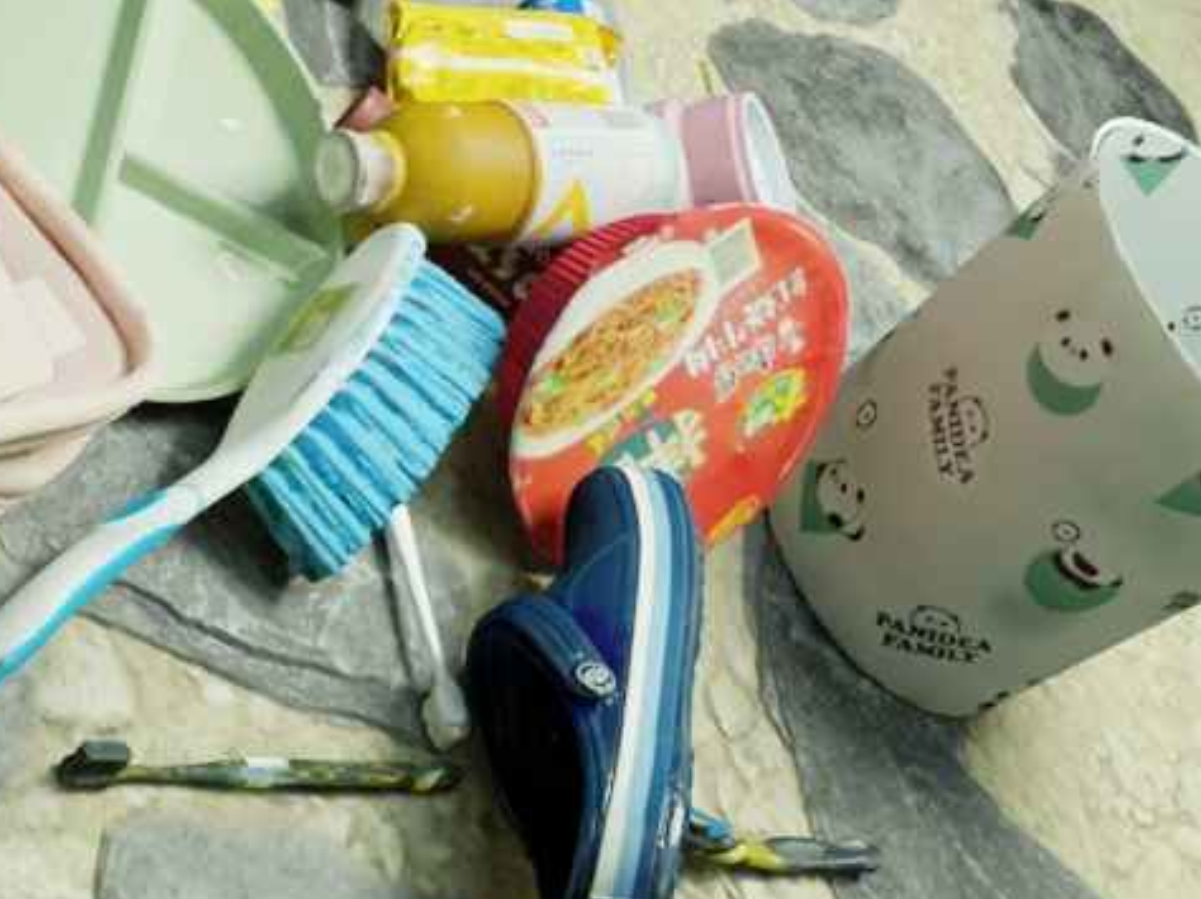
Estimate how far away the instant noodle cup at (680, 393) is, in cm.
107.0
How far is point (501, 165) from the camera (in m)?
1.022
